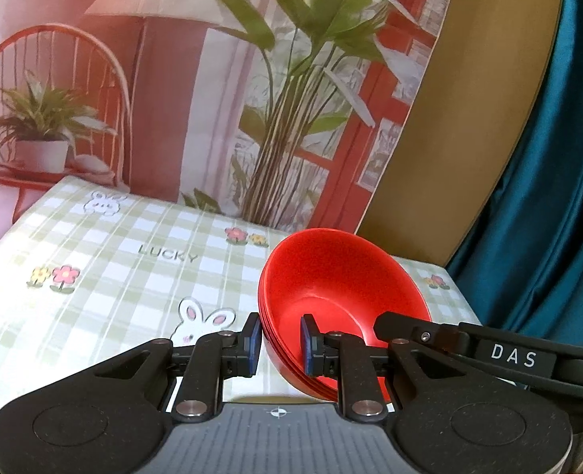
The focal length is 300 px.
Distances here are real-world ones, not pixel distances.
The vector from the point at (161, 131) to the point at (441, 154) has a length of 529 millimeters.
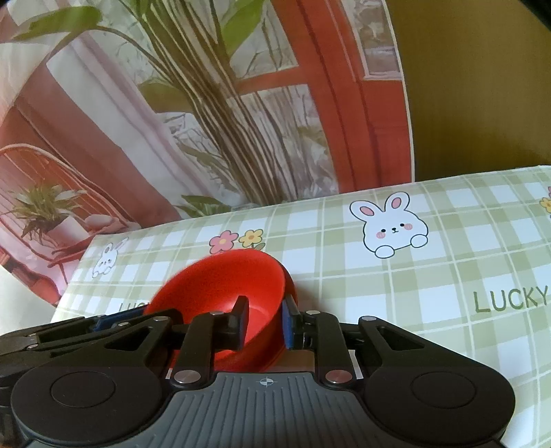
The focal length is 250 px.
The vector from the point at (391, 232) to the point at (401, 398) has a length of 236 millimeters.
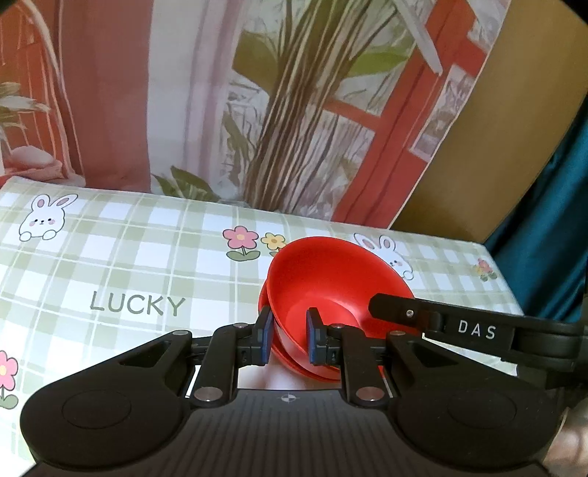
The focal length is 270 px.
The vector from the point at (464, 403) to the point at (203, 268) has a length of 250 millimeters.
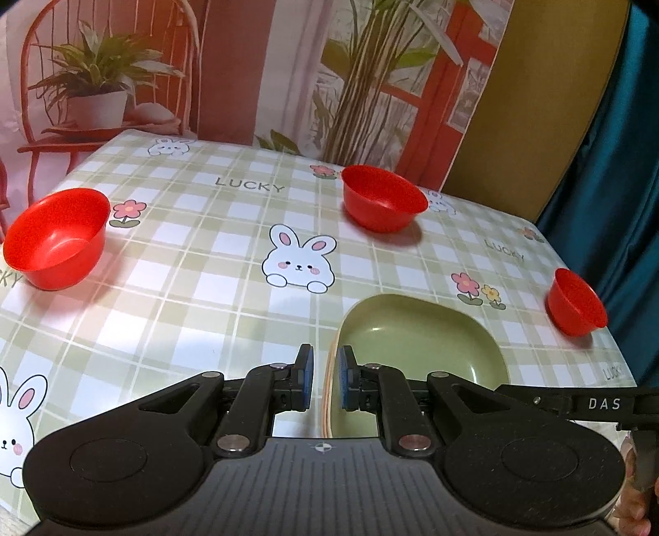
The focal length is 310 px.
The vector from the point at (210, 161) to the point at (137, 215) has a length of 166 millimeters.
